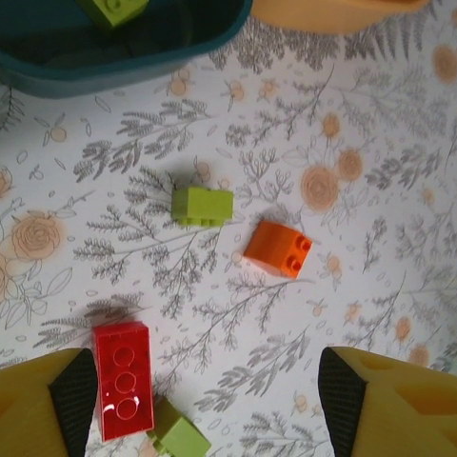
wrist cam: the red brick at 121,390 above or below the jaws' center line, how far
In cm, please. Down: 11.1 cm
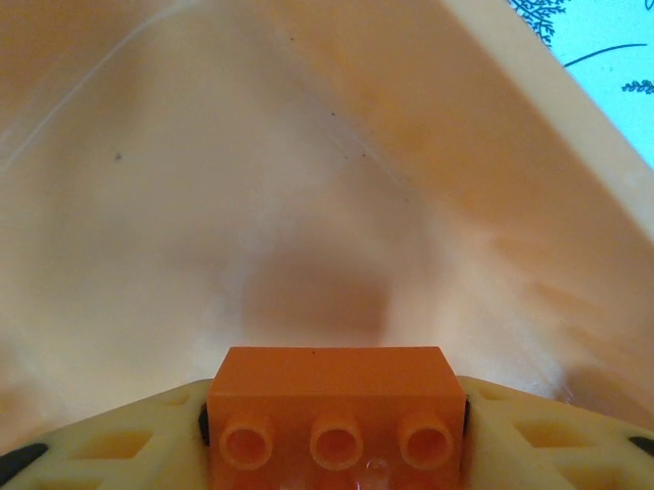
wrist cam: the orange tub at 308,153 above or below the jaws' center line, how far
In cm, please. Up: 4.7 cm
